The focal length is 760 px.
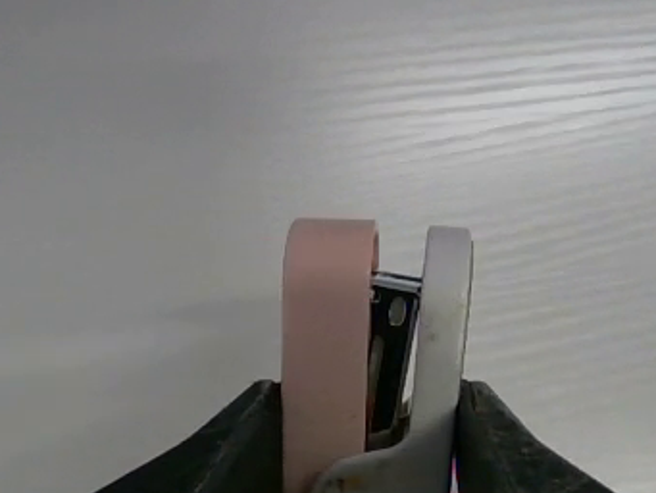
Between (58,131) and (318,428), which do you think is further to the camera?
(58,131)

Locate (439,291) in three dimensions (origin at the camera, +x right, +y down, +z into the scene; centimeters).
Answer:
(2.0, 0.8, 13.4)

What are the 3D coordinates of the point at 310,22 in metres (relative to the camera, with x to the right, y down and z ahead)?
(-0.005, -0.067, 0.236)

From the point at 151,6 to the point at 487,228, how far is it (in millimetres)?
121

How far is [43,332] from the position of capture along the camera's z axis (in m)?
0.23

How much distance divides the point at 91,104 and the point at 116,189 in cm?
2.6

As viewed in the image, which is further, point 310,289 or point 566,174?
point 566,174

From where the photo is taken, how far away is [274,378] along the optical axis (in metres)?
0.23

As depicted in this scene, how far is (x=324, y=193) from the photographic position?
0.23m

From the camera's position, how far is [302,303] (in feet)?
0.43

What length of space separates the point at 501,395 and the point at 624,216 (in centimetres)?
7.1

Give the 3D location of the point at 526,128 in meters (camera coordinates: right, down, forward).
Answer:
(0.063, -0.037, 0.237)

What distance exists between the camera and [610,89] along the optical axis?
0.781 feet

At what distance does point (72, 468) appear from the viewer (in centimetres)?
23.3

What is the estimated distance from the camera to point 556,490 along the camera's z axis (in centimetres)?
8.6

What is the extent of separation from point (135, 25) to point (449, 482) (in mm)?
167

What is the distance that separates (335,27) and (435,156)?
0.05 meters

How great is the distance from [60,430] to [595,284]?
17.4 centimetres

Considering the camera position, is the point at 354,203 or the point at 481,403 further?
the point at 354,203

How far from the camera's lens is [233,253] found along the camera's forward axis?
23.5 cm

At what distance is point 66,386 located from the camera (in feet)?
0.77
